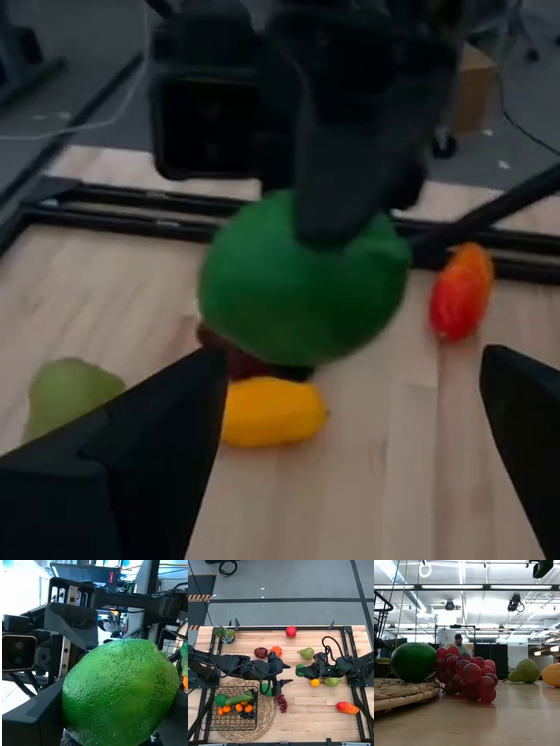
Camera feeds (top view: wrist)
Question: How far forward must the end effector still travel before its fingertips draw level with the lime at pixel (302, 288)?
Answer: 24 millimeters

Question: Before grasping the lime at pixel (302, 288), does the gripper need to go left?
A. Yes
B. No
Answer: A.

